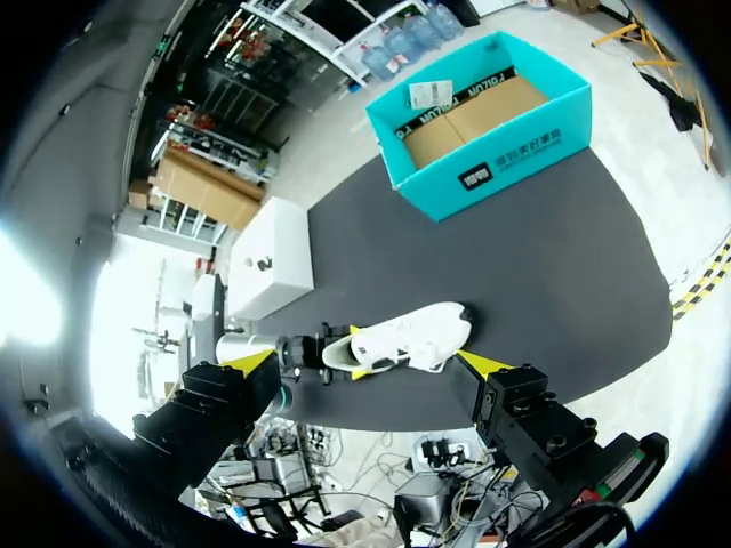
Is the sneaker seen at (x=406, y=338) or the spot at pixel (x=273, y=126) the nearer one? The sneaker seen at (x=406, y=338).
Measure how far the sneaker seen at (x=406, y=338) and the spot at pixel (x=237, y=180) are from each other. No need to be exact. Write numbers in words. Twelve feet.
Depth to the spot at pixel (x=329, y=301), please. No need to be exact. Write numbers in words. Two feet.
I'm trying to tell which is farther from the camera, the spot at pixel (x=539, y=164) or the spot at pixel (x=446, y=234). The spot at pixel (x=446, y=234).
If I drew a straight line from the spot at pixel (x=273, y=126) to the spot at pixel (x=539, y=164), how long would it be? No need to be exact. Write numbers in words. Seventeen feet.
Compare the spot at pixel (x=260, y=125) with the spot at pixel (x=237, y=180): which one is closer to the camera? The spot at pixel (x=237, y=180).
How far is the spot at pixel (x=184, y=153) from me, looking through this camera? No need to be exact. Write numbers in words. Eight feet.
